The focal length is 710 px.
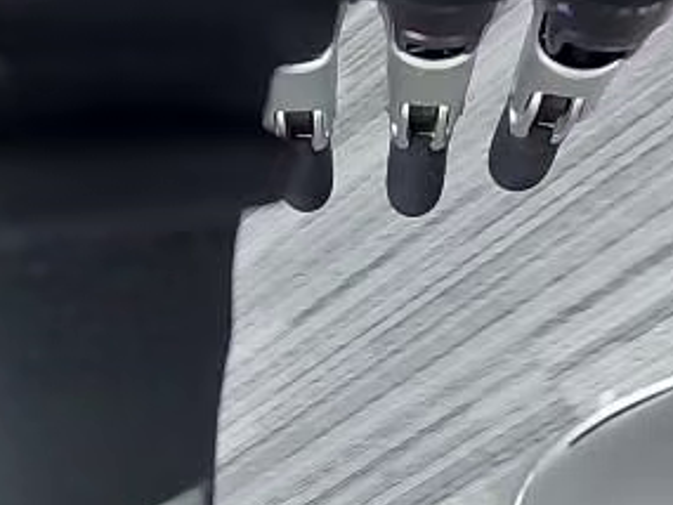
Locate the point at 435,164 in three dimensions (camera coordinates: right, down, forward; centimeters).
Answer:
(3.1, -2.7, 22.9)

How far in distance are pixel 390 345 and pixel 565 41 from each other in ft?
1.720

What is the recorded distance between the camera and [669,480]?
0.187m

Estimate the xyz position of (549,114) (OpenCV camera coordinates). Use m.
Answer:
(0.046, -0.029, 0.164)

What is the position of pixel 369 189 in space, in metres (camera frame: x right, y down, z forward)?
(0.031, -0.056, 0.682)

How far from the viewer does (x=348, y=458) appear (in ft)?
2.023

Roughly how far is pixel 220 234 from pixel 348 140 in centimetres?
65.7

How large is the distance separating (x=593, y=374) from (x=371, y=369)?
0.612ft

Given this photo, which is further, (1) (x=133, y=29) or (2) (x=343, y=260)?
(2) (x=343, y=260)

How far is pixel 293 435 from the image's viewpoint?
638 millimetres

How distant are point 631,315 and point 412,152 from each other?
17.35 inches

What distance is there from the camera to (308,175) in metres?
0.165

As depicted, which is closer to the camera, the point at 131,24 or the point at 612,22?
the point at 131,24

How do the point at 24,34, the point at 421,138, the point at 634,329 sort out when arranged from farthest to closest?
the point at 634,329 > the point at 421,138 > the point at 24,34

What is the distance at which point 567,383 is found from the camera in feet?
1.901

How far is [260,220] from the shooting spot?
28.00 inches

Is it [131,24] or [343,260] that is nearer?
[131,24]

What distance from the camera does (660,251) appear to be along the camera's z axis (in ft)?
1.939

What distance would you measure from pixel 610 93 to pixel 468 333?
235 millimetres

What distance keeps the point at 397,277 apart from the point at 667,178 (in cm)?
23.3

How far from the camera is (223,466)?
651mm

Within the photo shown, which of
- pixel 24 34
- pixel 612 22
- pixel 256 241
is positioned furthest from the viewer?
pixel 256 241

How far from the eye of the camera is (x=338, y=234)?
0.680 metres
